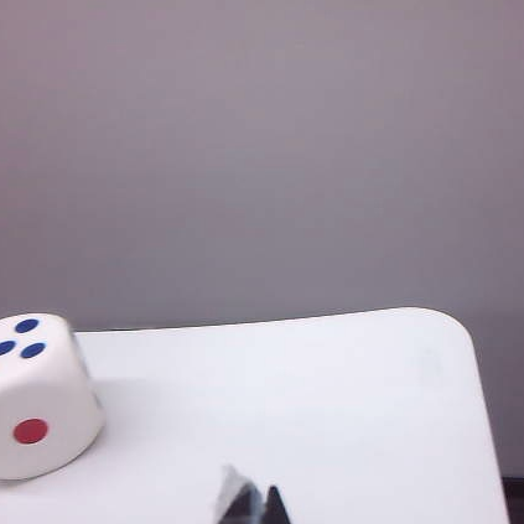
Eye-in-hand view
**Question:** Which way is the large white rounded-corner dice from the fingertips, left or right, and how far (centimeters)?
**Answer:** left by 17.4 cm

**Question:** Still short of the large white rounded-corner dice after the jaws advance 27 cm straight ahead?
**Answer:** no

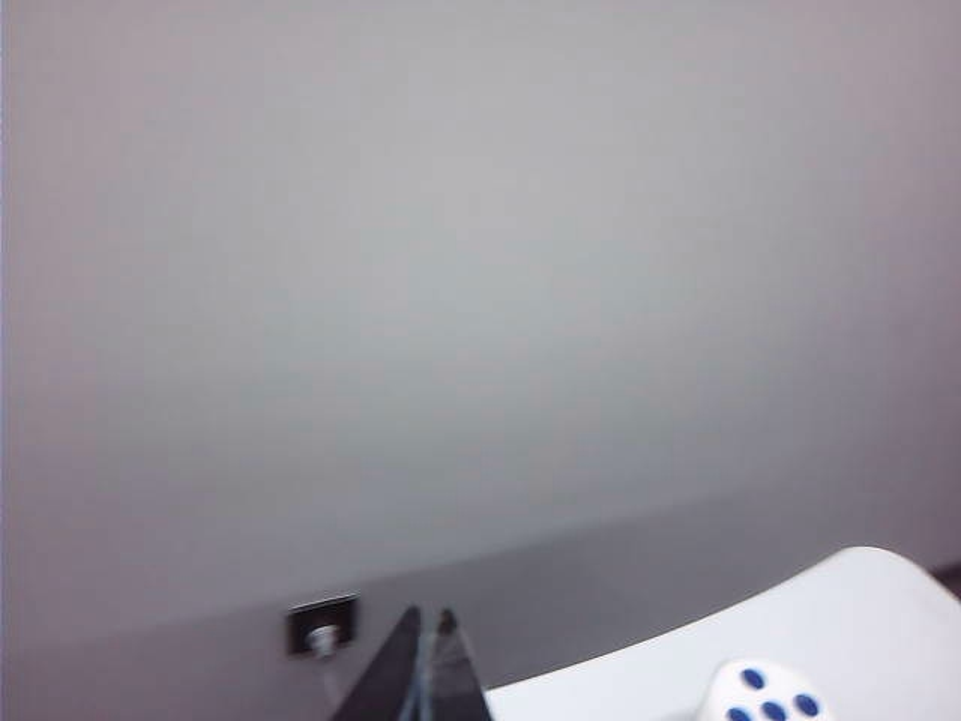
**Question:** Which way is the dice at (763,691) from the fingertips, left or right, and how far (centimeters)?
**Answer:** right by 18.0 cm

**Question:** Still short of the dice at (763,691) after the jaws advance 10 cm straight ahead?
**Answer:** yes

